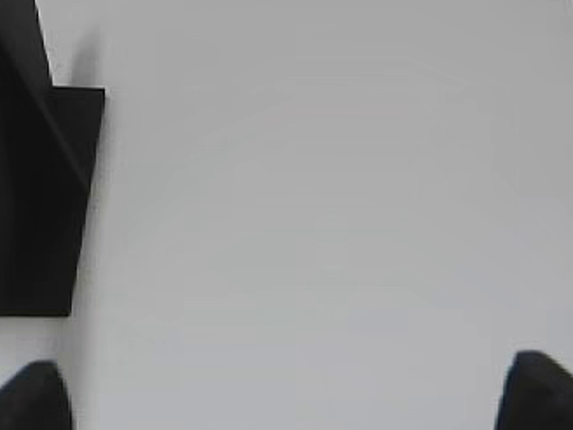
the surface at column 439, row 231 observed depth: 46 cm
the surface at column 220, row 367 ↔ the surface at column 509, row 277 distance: 16 cm
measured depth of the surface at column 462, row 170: 49 cm
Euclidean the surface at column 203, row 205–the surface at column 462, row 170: 15 cm
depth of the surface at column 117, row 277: 42 cm
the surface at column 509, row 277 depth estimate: 44 cm
